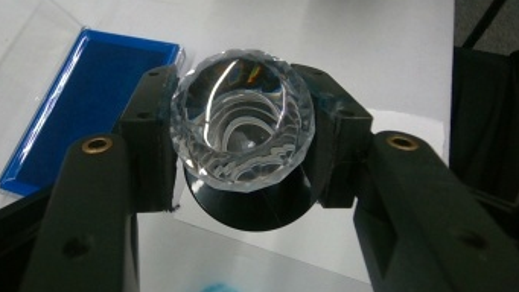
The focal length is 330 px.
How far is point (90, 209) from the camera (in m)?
0.060
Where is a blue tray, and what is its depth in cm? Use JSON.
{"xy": [110, 58], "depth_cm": 24.9}
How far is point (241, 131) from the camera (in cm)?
9.7
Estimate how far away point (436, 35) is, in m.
0.239
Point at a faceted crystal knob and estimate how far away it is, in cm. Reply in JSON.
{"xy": [241, 104], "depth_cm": 9.9}
